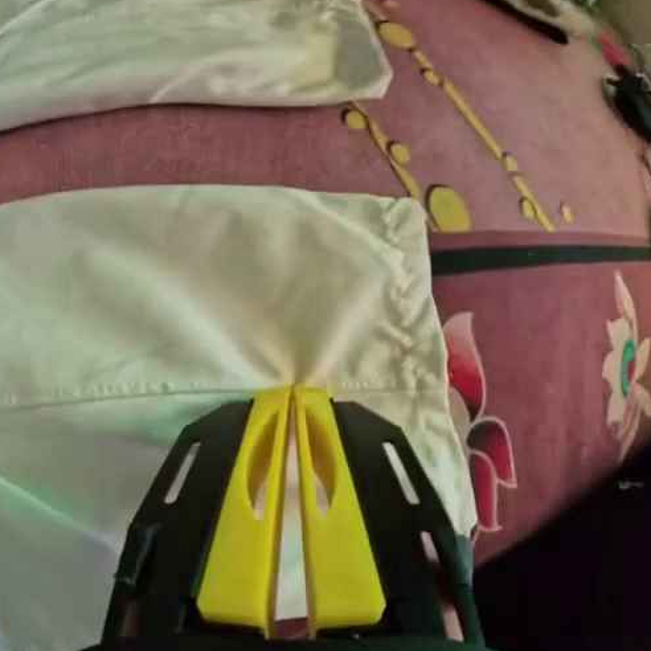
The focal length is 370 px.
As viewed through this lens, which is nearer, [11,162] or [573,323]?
[11,162]

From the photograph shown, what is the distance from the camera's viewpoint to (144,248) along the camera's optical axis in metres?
0.17

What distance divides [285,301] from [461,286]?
13.1 cm

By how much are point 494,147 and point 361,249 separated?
7.72 inches

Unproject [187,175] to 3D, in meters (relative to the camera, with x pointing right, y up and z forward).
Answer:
(-0.080, 0.092, 0.205)

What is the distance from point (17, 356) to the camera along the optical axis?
0.468 feet

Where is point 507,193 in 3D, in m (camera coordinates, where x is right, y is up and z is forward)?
(0.154, 0.115, 0.290)

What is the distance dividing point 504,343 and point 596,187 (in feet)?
0.86

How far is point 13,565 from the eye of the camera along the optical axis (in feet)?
0.38

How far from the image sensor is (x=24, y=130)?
0.17m

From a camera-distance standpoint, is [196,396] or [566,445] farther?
[566,445]

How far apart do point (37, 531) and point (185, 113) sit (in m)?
0.26

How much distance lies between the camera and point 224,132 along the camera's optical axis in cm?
21.8

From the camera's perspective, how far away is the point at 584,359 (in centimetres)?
29.7

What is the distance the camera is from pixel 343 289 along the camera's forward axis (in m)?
0.20

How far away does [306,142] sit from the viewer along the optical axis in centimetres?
23.6

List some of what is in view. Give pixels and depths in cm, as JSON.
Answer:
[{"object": "white pants", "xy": [46, 331], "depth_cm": 15.1}, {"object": "floral bed", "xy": [548, 197], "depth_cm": 31.0}]
